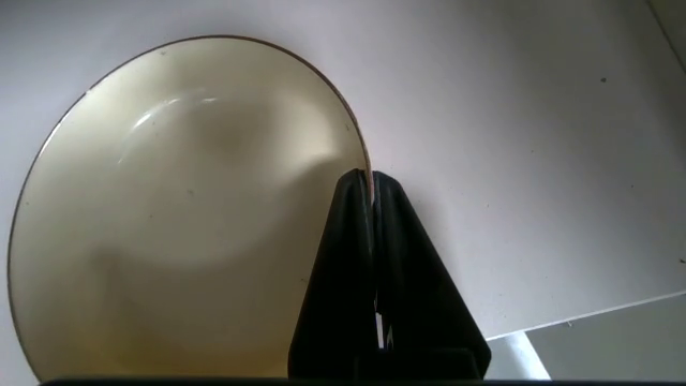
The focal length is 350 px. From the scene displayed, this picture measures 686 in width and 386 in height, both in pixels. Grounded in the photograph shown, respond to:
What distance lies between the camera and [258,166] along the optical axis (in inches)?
6.79

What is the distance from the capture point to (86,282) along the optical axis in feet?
0.528

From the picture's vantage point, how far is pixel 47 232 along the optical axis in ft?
0.528

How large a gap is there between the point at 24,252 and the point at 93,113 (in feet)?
0.228

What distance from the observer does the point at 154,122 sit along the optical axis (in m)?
0.180

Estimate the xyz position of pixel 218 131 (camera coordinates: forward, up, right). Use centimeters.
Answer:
(17.7, 3.0, -6.2)

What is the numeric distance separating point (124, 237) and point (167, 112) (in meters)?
0.066

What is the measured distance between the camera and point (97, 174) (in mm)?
173

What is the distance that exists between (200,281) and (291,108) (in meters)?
0.092

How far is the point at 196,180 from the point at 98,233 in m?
0.053

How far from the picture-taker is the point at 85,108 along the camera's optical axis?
16.6cm

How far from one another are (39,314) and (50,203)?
5.0cm

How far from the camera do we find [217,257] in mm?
168

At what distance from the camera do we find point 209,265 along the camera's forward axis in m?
0.168

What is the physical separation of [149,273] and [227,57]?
0.110 metres

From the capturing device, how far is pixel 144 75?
0.169 meters

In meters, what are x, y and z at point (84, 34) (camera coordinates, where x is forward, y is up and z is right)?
(0.187, 0.084, -0.138)

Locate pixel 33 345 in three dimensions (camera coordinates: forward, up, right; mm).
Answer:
(141, -62, -124)
